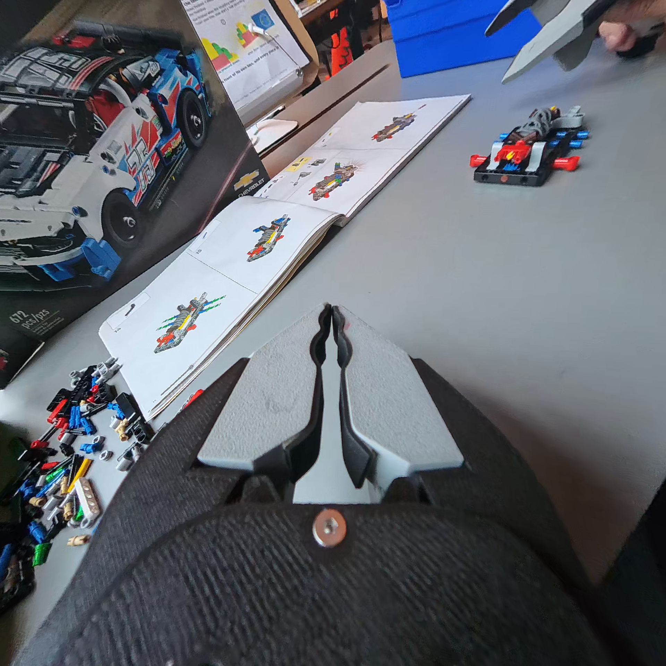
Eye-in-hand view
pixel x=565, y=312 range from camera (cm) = 16.9
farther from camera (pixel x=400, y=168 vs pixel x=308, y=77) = pixel x=308, y=77
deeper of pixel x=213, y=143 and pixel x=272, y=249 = pixel x=213, y=143
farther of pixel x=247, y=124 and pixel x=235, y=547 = pixel x=247, y=124
